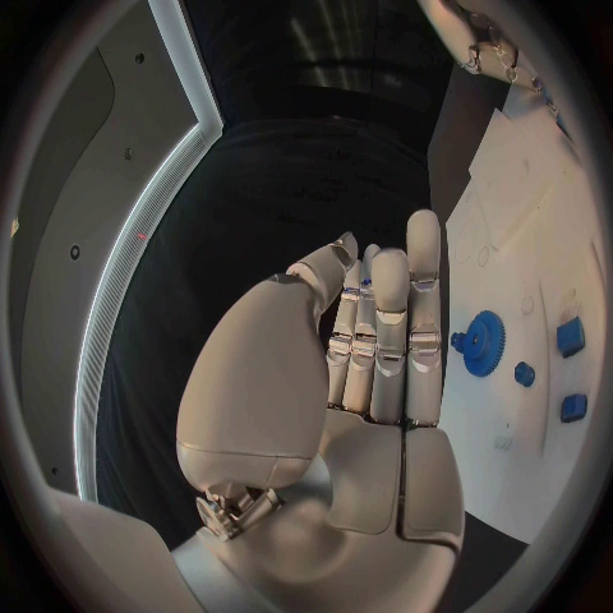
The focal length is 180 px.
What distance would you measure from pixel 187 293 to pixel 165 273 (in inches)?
12.09

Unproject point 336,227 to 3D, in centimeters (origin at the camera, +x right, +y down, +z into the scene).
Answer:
(10.4, -24.2, 63.0)

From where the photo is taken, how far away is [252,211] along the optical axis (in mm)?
762

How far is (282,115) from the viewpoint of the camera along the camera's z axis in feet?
3.290

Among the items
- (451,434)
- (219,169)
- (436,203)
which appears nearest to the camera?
(451,434)

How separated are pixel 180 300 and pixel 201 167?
3.449 ft

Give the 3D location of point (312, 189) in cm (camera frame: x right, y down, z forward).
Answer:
(1.4, -42.2, 71.2)

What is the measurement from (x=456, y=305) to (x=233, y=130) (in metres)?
1.860

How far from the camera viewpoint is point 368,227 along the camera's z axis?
60.1 cm

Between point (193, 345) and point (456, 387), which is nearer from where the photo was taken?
point (456, 387)

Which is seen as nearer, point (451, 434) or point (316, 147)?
point (451, 434)

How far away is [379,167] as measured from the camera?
66.7cm

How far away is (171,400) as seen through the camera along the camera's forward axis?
0.608 meters

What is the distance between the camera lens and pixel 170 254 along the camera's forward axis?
876 millimetres

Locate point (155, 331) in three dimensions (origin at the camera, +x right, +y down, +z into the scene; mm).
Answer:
(-861, 107, 744)

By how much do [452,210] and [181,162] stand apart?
6.464ft

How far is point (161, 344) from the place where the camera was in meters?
0.709

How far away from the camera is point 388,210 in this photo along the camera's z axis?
1.974 feet

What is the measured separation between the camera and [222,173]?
3.189ft

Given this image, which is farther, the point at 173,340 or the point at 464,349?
the point at 173,340

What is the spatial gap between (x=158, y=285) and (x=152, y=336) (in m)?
0.260

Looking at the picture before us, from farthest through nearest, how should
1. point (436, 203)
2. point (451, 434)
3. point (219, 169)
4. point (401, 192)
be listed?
1. point (219, 169)
2. point (401, 192)
3. point (436, 203)
4. point (451, 434)

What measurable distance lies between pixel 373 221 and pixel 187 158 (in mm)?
1746
